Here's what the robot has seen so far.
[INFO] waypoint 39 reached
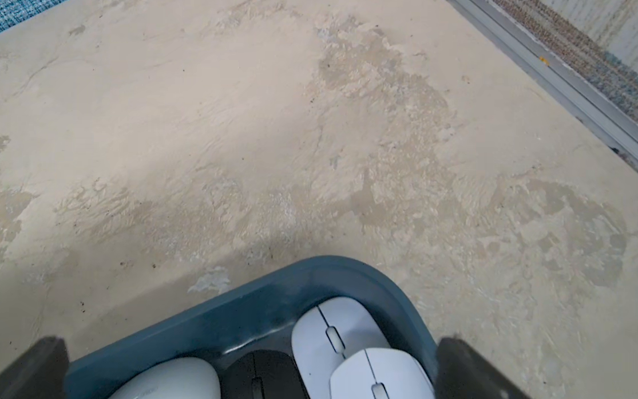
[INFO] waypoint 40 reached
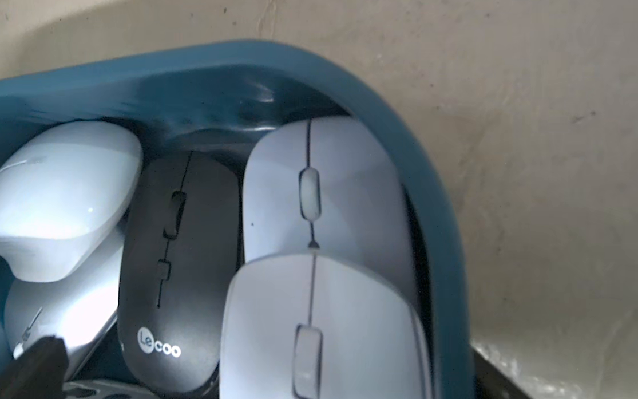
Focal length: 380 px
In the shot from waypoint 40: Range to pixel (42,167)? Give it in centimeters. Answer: 13.8 centimetres
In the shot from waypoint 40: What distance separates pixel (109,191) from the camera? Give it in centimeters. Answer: 14.1 centimetres
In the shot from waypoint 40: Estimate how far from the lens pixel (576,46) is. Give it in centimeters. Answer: 12.3 centimetres
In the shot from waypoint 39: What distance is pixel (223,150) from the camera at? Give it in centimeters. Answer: 34.4 centimetres
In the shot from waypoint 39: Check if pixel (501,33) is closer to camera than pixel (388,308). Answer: No
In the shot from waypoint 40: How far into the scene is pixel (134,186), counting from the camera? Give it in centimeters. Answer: 14.8 centimetres
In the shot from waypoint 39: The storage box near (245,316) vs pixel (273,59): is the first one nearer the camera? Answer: Yes
